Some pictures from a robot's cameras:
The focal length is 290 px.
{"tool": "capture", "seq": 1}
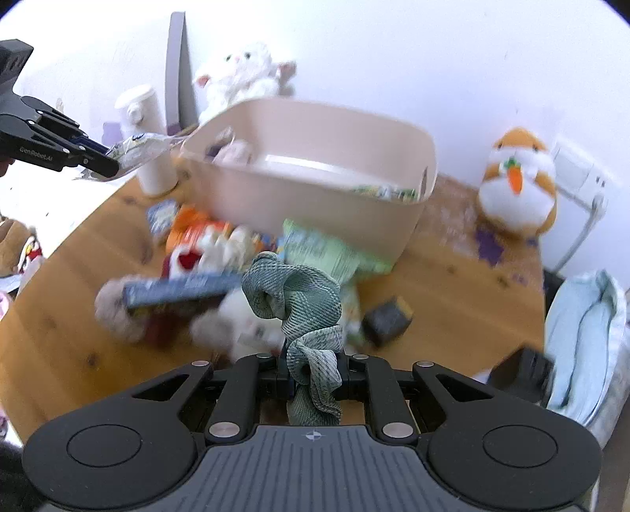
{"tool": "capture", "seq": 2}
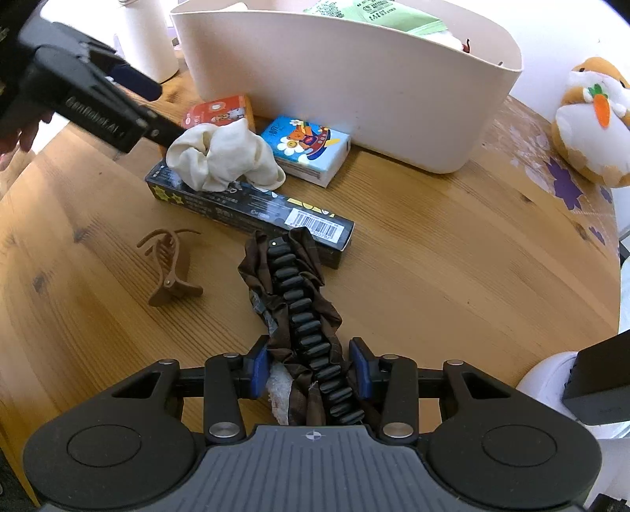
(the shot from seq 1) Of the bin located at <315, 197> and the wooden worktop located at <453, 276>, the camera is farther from the wooden worktop.
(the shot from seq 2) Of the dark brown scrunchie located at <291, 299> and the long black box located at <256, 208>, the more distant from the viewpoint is the long black box.
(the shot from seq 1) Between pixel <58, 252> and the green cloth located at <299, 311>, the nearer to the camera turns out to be the green cloth located at <299, 311>.
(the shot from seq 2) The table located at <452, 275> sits 7.6 inches from the camera.
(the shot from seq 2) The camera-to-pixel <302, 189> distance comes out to 8.6 inches.
